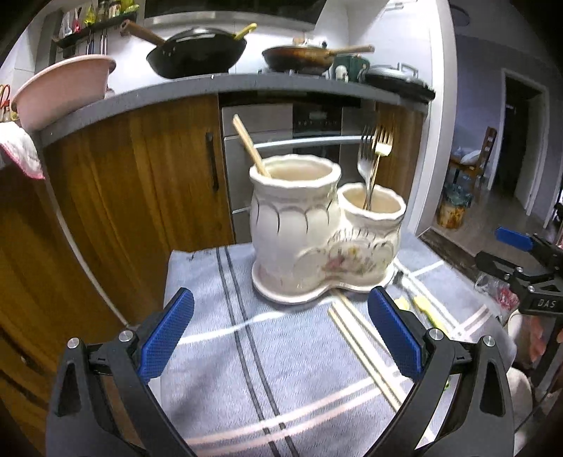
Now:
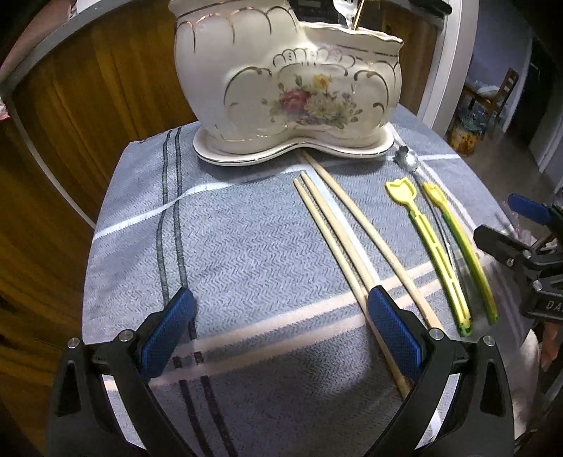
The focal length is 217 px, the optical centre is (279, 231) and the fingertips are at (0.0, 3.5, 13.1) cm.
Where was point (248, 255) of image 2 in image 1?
[306, 363]
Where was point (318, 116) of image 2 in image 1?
[347, 269]
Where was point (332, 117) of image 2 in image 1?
[356, 270]
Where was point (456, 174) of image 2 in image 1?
[439, 280]
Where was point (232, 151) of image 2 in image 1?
[287, 292]
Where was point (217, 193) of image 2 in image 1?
[276, 320]
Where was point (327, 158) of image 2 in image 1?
[348, 289]
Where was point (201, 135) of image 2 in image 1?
[257, 271]
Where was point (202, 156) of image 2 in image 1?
[262, 292]
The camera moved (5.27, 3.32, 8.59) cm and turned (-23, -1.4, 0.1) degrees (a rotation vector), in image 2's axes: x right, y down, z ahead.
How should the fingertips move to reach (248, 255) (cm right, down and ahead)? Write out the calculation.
Match in image 1: (306, 363)
Lens distortion: noticeable, but triangulation still works here
Corrected for the turn = (306, 363) rotated by (23, 1.4, -0.1) degrees = (308, 263)
Parallax in x = 308 - 248 = 60 px
Pixels from centre = 308 - 279 = 29 px
Depth = (focal length × move right - pixels from centre × move ahead) / parallax = (217 × 5.27 - 29 × 8.59) / 60 = (1143.59 - 249.11) / 60 = 894.48 / 60 = 14.9 cm
Right of the camera = (x - centre x) × depth / focal length = (248 - 279) × 14.9 / 217 = -2.1 cm
Down from the camera = (y - centre y) × depth / focal length = (255 - 231) × 14.9 / 217 = 1.6 cm
From the fingertips = (right, down, depth) - fingertips = (-2.1, 1.6, 14.9) - (0.0, 3.5, 13.1) = (-2.1, -1.9, 1.8) cm
Would closing now pinch that exact spot? no
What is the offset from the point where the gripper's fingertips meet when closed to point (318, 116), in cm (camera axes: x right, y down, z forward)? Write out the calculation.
Match in image 1: (347, 269)
Lens distortion: too large to triangulate
Depth by eye ≈ 14.1 cm
Right of the camera ≈ 2.9 cm
Down from the camera ≈ -8.3 cm
From the fingertips = (right, down, depth) - fingertips = (2.9, -8.3, 14.1) - (0.0, 3.5, 13.1) = (2.9, -11.8, 1.0) cm
Would closing now pinch that exact spot? no
